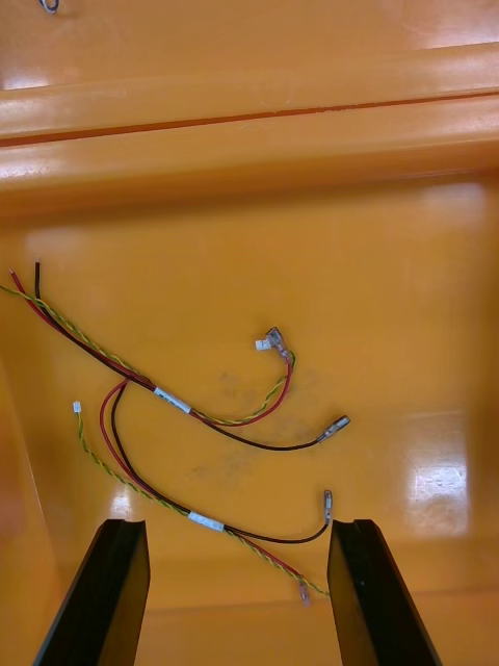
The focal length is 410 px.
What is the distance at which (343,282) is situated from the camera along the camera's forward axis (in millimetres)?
218

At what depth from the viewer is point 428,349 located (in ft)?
0.746

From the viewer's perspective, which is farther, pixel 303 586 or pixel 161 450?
pixel 303 586

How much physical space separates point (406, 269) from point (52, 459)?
0.232m

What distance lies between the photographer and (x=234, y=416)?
23.8cm

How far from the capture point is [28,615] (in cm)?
24.3

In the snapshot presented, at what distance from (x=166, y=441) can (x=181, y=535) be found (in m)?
0.067

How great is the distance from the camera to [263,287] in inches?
8.63

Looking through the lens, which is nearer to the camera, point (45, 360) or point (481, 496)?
point (45, 360)

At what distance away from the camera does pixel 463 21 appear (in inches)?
7.37

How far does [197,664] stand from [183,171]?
0.276m

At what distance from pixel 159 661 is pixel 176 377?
178mm

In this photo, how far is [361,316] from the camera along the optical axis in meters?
0.223

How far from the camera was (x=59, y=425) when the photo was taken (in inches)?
9.49

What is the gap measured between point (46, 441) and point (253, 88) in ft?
0.716

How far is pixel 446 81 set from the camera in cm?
13.9

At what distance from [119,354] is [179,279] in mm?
55

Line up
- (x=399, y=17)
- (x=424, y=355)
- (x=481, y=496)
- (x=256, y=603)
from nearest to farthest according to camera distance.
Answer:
(x=399, y=17) → (x=424, y=355) → (x=481, y=496) → (x=256, y=603)

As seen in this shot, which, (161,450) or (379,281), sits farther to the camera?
(161,450)

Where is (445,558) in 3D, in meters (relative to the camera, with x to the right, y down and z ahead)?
(0.133, 0.147, 0.264)

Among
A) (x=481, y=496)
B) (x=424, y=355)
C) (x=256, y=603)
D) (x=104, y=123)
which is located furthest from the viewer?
(x=256, y=603)

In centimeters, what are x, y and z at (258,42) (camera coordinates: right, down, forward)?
(0.8, -13.6, 19.0)

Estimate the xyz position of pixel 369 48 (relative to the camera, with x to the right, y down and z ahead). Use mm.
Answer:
(60, -133, 190)
